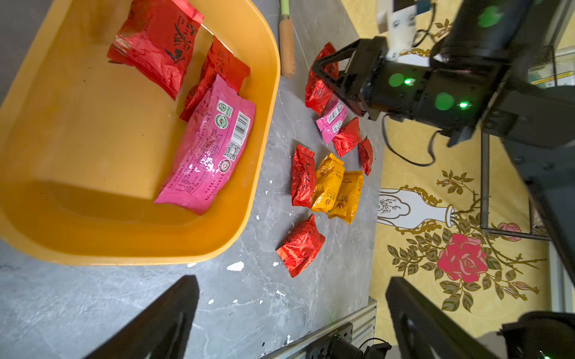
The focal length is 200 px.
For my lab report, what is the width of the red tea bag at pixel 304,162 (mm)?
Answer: 43 mm
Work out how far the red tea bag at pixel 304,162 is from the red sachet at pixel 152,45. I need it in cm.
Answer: 24.1 cm
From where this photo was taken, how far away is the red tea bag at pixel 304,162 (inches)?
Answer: 13.6 in
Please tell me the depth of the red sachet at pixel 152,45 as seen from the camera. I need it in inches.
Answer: 6.6 in
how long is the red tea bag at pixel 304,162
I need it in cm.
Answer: 10.0 cm
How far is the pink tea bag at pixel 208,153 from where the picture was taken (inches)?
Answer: 7.7 in
